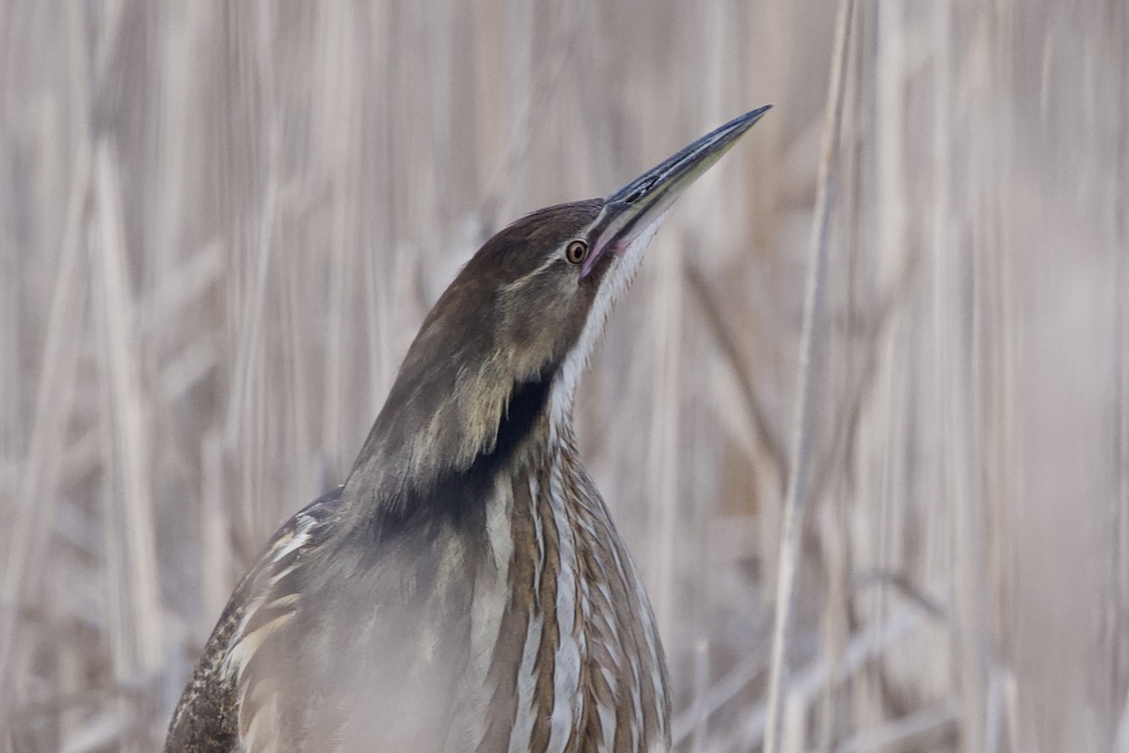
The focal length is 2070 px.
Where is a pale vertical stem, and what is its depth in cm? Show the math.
Pixel: (128, 418)
Edge pixels: (105, 142), (151, 671)
Size in the image = √((151 - 105)² + (671 - 142)²) = 531 px
Physical size ≈ 25.0 cm
Distance from the camera = focal length · physical size / size in the image = 2070 · 25.0 / 531 = 97.5 cm
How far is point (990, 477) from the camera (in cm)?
87.0
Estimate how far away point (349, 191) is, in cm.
96.5
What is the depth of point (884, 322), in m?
1.043
